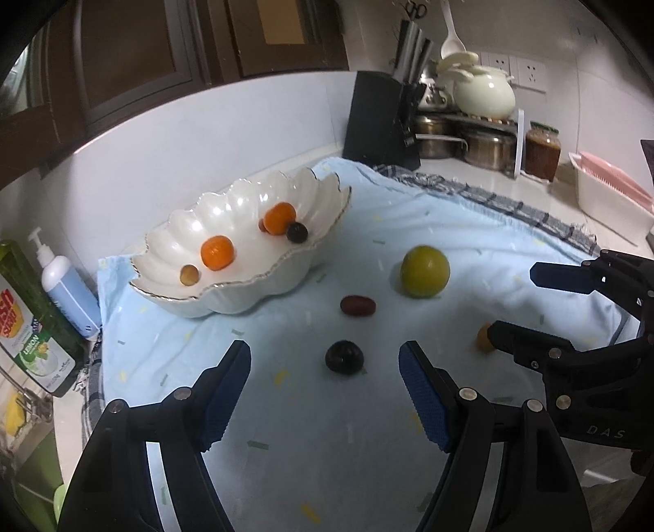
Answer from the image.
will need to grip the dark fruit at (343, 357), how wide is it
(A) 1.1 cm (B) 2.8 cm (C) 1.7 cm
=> B
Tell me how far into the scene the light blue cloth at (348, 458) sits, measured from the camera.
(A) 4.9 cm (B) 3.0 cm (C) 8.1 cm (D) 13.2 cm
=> D
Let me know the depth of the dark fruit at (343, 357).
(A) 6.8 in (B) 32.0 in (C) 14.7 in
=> A
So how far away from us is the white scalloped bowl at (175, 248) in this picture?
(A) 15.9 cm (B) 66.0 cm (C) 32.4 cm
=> C
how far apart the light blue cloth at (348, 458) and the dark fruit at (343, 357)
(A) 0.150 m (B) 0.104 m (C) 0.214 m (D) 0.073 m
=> D
